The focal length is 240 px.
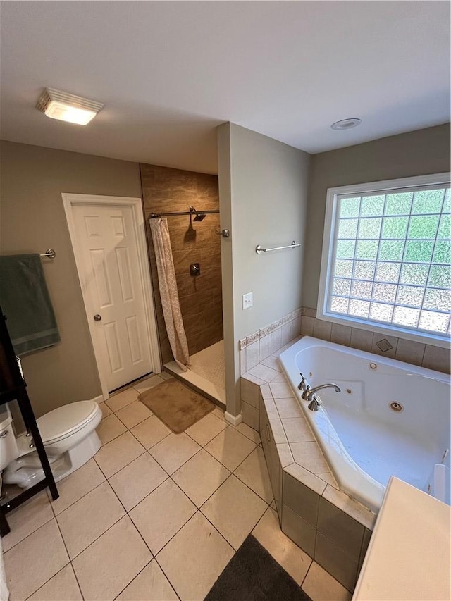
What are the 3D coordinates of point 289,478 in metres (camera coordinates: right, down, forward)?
(0.34, 0.96, 1.31)

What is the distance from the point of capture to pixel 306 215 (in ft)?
8.26

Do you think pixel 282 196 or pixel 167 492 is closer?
pixel 167 492

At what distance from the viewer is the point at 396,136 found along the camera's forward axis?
1.89 metres

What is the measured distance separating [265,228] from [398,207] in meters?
1.15

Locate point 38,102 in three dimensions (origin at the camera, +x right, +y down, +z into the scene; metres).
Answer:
(-0.93, -0.98, 1.20)

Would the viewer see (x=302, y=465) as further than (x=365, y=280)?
No

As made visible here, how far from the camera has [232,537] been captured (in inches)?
55.0

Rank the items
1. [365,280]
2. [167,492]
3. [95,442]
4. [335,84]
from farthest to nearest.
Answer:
[365,280] → [95,442] → [167,492] → [335,84]

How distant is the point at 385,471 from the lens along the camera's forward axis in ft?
5.49

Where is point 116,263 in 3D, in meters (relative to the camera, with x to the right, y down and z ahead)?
(-1.11, -0.38, 2.48)

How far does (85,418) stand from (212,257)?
226cm

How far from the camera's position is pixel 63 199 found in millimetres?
1985

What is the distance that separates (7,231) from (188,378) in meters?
2.06

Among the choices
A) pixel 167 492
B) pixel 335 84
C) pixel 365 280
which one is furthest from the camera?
pixel 365 280

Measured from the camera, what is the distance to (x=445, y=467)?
4.93ft

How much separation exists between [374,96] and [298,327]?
80.8 inches

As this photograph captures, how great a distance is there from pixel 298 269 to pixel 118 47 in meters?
2.17

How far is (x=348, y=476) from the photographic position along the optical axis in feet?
4.03

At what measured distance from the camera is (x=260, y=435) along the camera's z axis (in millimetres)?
2082

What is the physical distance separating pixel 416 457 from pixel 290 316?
1.46m

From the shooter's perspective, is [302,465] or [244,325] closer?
[302,465]

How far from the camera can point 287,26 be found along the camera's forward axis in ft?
2.67
